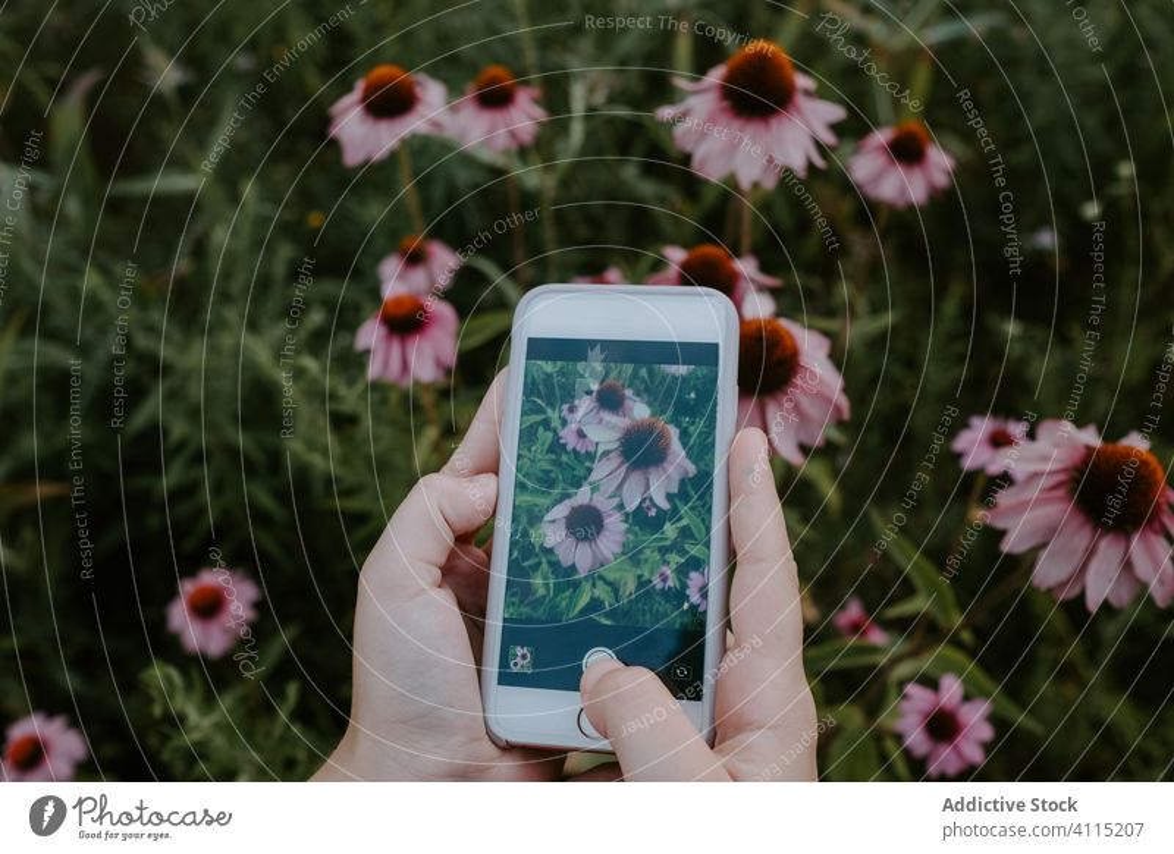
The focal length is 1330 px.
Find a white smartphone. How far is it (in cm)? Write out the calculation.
Position in the image: (609, 505)
Edges: (574, 747), (640, 289)
Size in pixels = √((640 - 574)² + (747 - 289)²) = 463 px
Actual size ≈ 14.7 cm
Depth = focal length × actual size / size in pixels = 1330 × 14.7 / 463 = 42.2 cm
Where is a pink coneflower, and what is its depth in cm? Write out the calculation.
Position in the image: (753, 118)
Edges: (658, 118), (847, 113)
Size in pixels = √((847 - 658)² + (118 - 113)²) = 189 px
Actual size ≈ 6.9 cm
Depth = focal length × actual size / size in pixels = 1330 × 6.9 / 189 = 48.6 cm
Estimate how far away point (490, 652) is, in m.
0.417
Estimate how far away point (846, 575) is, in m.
0.547
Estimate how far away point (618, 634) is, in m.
0.416
